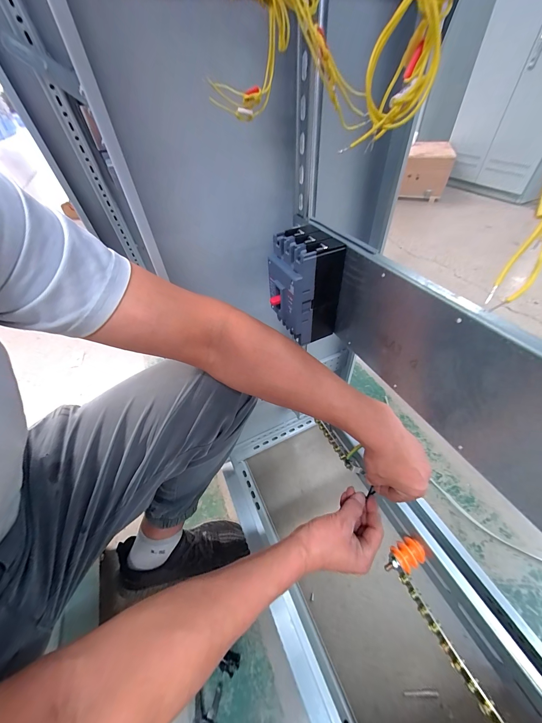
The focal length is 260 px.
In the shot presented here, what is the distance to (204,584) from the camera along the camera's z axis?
293 mm

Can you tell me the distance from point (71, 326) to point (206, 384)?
0.164m

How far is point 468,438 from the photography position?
238mm

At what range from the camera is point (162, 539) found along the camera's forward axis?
48.3 centimetres

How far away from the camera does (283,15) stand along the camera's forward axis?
0.199 meters

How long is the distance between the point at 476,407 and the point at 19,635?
0.523 metres

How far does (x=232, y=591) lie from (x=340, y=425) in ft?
0.708

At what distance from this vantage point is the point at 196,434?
1.151ft

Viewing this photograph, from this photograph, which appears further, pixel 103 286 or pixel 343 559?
pixel 343 559

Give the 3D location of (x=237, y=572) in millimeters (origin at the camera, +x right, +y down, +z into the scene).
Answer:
(-39, 245, 304)

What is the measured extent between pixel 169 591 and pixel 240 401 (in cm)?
22.3

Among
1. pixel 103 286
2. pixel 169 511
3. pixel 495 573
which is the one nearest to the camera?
pixel 103 286

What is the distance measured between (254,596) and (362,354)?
0.305 m

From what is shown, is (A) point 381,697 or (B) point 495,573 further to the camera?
(B) point 495,573

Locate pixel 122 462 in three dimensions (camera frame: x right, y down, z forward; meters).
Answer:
(-0.195, 0.132, 0.343)

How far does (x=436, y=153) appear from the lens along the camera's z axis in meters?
2.017

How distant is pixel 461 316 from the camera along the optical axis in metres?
0.204

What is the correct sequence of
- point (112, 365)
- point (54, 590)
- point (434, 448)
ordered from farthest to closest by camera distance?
1. point (112, 365)
2. point (434, 448)
3. point (54, 590)

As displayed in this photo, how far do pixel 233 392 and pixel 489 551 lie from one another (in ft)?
2.297

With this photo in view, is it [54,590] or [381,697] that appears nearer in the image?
[54,590]

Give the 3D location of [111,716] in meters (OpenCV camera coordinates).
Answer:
(-0.119, 0.264, 0.195)

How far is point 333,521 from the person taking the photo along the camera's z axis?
1.188 ft

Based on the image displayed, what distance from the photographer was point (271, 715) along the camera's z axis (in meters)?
0.448
